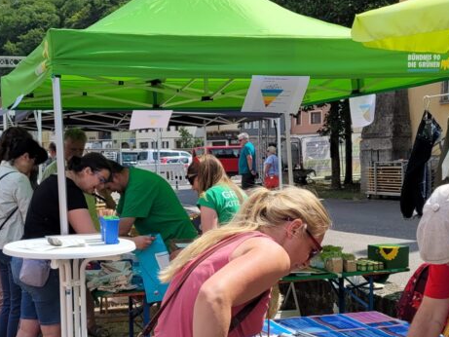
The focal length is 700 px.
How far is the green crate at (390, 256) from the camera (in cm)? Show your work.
Edge pixels: (367, 257), (409, 256)
True size ≈ 36.9 cm
Size in pixels = √((409 - 367)² + (257 - 256)²) = 42 px
Depth = focal length · true size / size in pixels = 700 · 36.9 / 42 = 615.0 cm
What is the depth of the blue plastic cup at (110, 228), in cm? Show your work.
Edge pixels: (109, 216), (109, 244)
True size ≈ 17.9 cm
Size in pixels = 244 - 216 = 28 px
Depth = focal length · true size / size in pixels = 700 · 17.9 / 28 = 447.5 cm
